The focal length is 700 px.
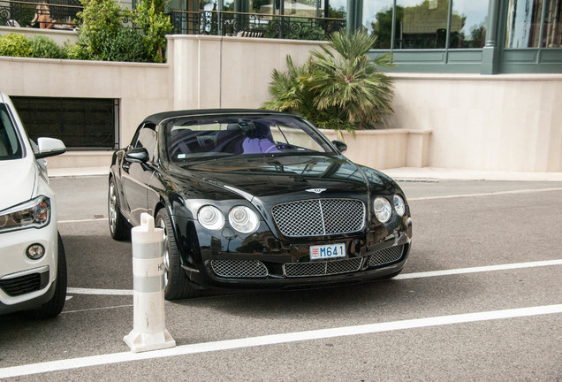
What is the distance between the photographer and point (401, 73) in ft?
63.7

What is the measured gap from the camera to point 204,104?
19.0 meters

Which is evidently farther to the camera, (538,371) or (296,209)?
(296,209)

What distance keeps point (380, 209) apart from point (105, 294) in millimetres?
2474

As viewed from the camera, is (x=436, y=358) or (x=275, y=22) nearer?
(x=436, y=358)

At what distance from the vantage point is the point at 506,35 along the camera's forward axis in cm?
1847

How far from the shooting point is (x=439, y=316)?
5465mm

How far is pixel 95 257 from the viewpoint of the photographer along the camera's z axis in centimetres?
755

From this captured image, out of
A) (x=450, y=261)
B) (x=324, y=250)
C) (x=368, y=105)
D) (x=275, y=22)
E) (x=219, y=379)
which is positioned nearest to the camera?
(x=219, y=379)

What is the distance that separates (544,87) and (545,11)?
236cm

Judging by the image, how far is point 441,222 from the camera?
9617mm

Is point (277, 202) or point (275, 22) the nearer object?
point (277, 202)

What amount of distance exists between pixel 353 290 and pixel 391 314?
737mm

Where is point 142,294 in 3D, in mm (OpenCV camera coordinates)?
(-925, 695, 4715)

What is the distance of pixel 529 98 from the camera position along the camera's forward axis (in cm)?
1722

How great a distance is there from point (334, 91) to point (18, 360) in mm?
13554

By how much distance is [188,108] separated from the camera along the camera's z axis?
18.7 meters

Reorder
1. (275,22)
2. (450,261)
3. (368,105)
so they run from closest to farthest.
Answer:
(450,261) → (368,105) → (275,22)

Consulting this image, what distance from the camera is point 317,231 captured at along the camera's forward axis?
5.42m

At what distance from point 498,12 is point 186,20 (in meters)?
8.50

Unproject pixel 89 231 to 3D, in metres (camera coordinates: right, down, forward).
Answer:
(-2.47, 0.52, 9.09)

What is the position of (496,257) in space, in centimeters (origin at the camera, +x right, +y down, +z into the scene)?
(228, 71, 748)

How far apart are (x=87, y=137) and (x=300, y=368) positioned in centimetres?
1542
